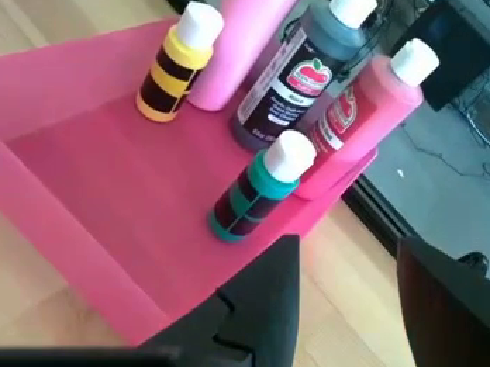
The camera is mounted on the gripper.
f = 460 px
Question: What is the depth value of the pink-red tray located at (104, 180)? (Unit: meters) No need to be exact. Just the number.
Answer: 0.31

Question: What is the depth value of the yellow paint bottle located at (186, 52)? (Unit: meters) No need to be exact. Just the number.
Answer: 0.32

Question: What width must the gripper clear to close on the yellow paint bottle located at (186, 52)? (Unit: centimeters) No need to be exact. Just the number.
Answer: 3

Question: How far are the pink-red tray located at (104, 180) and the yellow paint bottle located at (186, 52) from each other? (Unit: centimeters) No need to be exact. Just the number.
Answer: 10

